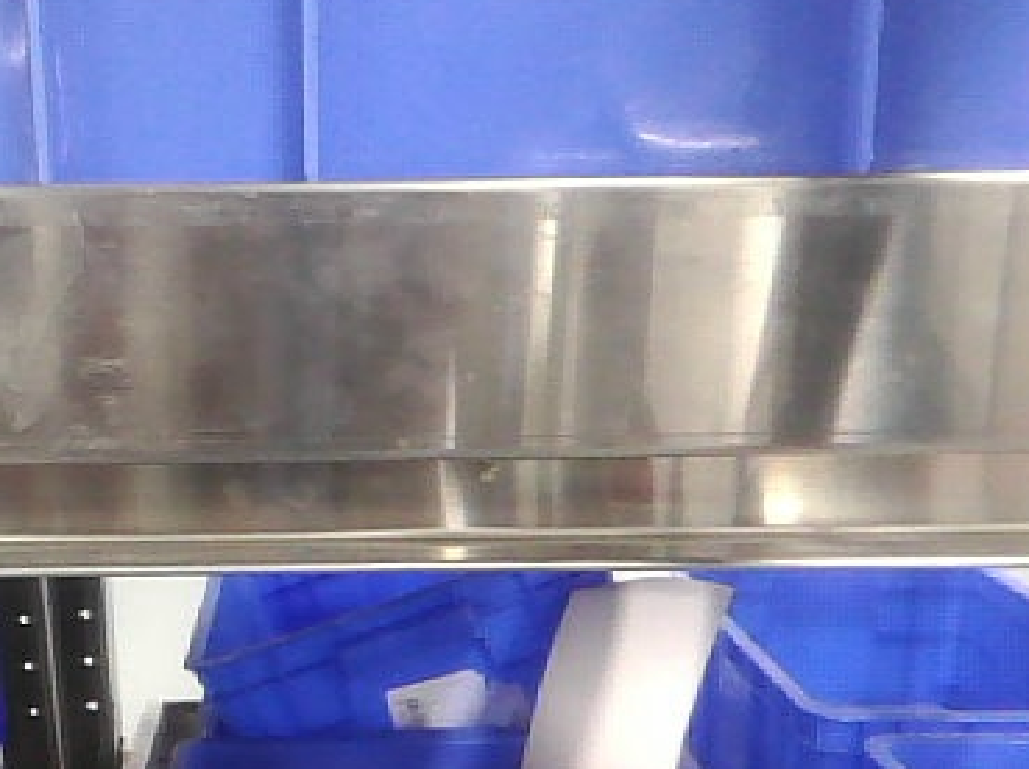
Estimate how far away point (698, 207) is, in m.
0.34
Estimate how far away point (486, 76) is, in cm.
34.3
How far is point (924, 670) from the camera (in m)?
1.42
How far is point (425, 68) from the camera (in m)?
0.34
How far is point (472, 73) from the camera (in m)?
0.34
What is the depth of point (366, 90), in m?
0.34
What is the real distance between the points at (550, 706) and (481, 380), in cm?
63.1
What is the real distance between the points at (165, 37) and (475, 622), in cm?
66.8
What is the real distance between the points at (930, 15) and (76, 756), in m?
1.11
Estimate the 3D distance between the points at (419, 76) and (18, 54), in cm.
10.0
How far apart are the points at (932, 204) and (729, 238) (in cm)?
5.0
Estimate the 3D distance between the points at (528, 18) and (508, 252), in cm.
5.9
